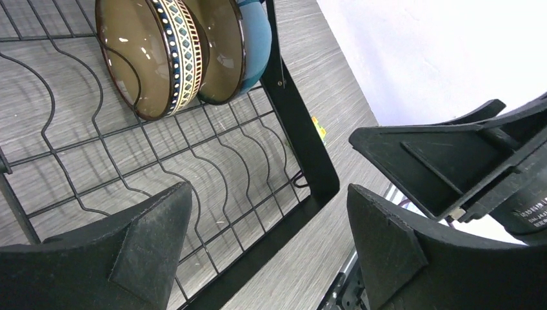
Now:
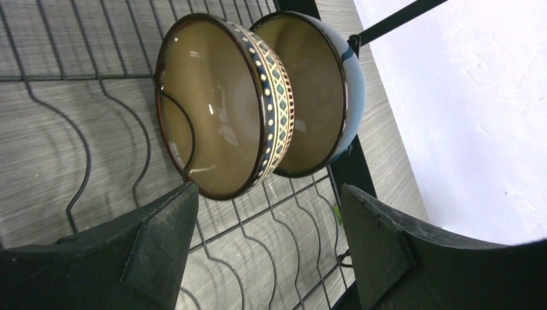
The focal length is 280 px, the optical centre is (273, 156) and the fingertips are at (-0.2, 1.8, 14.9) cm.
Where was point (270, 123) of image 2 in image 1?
[174, 56]
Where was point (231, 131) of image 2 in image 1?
[165, 69]
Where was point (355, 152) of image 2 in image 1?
[290, 86]
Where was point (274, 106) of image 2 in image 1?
[177, 44]
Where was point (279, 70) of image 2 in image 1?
[182, 16]
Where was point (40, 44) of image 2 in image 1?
out of view
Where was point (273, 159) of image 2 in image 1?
[184, 84]
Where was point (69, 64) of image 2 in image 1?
[26, 31]
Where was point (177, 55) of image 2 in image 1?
[109, 12]
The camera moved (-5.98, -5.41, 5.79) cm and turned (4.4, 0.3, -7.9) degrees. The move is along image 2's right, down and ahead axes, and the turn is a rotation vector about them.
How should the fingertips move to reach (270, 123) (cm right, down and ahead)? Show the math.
Same point in image 1: (174, 56)
Lens distortion: small
Corrected for the turn = (174, 56) rotated by (-4.4, -0.3, 7.9) degrees = (188, 67)
Shift in x = 188 − 270 = -82 px
Pixels from centre = 188 − 273 = -85 px
Depth = (focal length × move right − pixels from centre × move ahead) ÷ shift = (280 × (-5.98) − (-85) × 5.79) ÷ (-82) = (-1674.4 − (-492.15)) ÷ (-82) = -1182.25 ÷ (-82) = 14.4 cm
Right of the camera = (x − centre x) × depth ÷ focal length = (270 − 273) × 14.4 ÷ 280 = -0.2 cm
Down from the camera = (y − centre y) × depth ÷ focal length = (123 − 156) × 14.4 ÷ 280 = -1.7 cm
From the fingertips = (right, down, depth) − fingertips = (-0.2, -1.7, 14.4) − (-0.2, 1.8, 14.9) = (0.0, -3.5, -0.5) cm
If I closed now, would that point be between the fingertips? no
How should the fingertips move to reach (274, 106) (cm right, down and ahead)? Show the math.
Same point in image 1: (177, 44)
Lens distortion: small
Corrected for the turn = (177, 44) rotated by (-4.4, -0.3, 7.9) degrees = (193, 56)
Shift in x = 193 − 274 = -81 px
Pixels from centre = 193 − 273 = -80 px
Depth = (focal length × move right − pixels from centre × move ahead) ÷ shift = (280 × (-5.98) − (-80) × 5.79) ÷ (-81) = (-1674.4 − (-463.2)) ÷ (-81) = -1211.2 ÷ (-81) = 15.0 cm
Right of the camera = (x − centre x) × depth ÷ focal length = (274 − 273) × 15.0 ÷ 280 = 0.1 cm
Down from the camera = (y − centre y) × depth ÷ focal length = (106 − 156) × 15.0 ÷ 280 = -2.7 cm
From the fingertips = (right, down, depth) − fingertips = (0.1, -2.7, 15.0) − (-0.2, 1.8, 14.9) = (0.3, -4.5, 0.1) cm
If I closed now, would that point be between the fingertips? no
